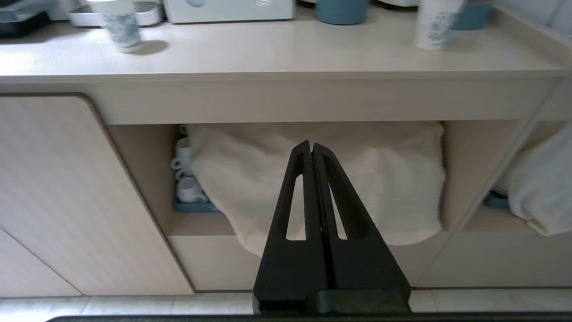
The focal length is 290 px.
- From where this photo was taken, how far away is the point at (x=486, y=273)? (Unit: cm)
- 98.9 cm, roughly.
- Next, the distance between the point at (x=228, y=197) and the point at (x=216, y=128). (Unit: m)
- roughly 0.196 m
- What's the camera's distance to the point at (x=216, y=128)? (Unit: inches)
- I'd say 32.0 in.
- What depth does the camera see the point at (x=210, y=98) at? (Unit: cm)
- Depth: 50.9 cm.
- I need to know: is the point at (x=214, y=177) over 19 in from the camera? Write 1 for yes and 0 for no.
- 1
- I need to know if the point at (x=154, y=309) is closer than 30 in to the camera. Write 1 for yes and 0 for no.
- 0
